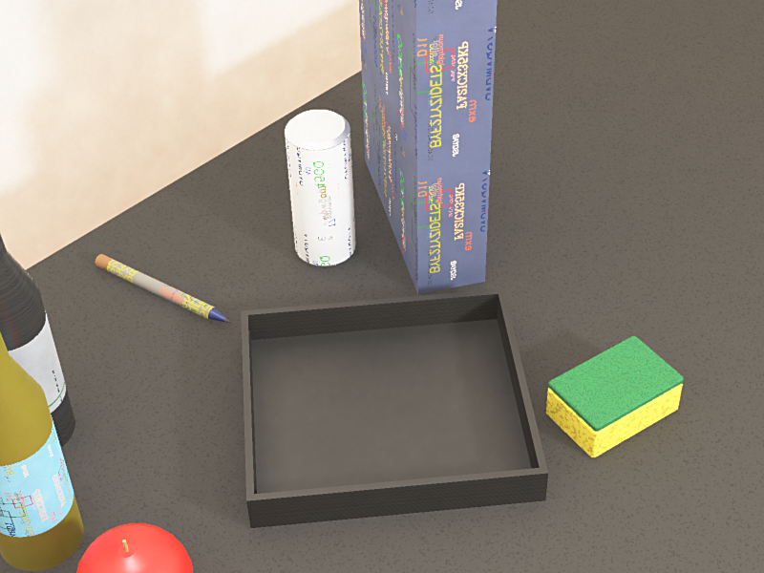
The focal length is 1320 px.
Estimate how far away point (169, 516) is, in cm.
95.5
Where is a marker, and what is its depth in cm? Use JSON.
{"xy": [159, 288], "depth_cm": 111.6}
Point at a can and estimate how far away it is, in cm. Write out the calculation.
Pixel: (321, 186)
Edges: (316, 110), (325, 266)
Span in the image = sqrt((325 - 316)^2 + (266 - 110)^2) = 156 px
Real span ≈ 13.9 cm
Distance from the camera = focal length * real span / span in the image = 1320 * 13.9 / 156 = 117.6 cm
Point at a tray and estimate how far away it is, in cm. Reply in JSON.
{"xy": [386, 409], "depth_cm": 102.1}
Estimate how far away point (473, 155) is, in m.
1.030
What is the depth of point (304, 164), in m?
1.068
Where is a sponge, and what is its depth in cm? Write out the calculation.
Pixel: (613, 395)
Edges: (559, 426), (666, 364)
Span in the image = sqrt((666 - 559)^2 + (426 - 364)^2) = 124 px
Real span ≈ 9.5 cm
Distance from the camera = focal length * real span / span in the image = 1320 * 9.5 / 124 = 101.1 cm
